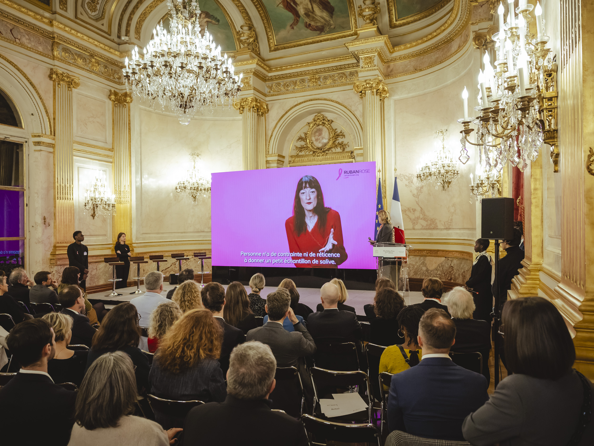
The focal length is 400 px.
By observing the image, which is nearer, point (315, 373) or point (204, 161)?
point (315, 373)

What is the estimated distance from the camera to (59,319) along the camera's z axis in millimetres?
2425

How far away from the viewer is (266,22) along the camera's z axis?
10381 millimetres

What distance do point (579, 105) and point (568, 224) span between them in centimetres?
67

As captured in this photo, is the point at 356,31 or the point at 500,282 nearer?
the point at 500,282

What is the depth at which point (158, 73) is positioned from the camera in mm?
6634

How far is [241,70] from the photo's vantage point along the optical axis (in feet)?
34.3

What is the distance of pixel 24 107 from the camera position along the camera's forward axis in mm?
8125

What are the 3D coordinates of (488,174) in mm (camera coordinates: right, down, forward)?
(2849, -724, 5879)

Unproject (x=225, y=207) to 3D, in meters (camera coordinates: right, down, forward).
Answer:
(-1.69, -0.36, 9.50)

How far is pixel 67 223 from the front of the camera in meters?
8.66

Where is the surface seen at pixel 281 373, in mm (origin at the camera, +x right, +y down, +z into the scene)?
(-91, 882, 2342)

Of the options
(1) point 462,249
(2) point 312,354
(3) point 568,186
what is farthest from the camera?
(1) point 462,249

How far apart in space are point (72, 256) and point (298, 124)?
640cm

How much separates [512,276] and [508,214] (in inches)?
51.5

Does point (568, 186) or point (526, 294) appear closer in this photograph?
point (568, 186)

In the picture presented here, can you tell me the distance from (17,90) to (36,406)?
838 cm

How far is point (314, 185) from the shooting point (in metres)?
8.66

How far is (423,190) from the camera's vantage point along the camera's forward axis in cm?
909

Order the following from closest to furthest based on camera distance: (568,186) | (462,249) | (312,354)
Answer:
(568,186), (312,354), (462,249)

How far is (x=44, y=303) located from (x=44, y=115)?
5512 millimetres

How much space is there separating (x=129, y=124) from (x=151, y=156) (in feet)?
3.19

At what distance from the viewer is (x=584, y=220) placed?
2028mm
